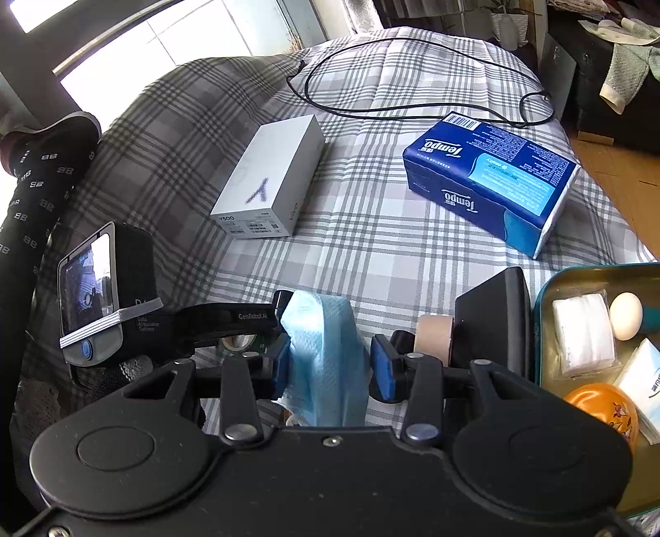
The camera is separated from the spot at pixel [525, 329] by 6.4 inches.
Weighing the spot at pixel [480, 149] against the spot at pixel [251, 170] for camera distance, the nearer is the spot at pixel [480, 149].
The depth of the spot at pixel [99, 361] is 5.0 inches.
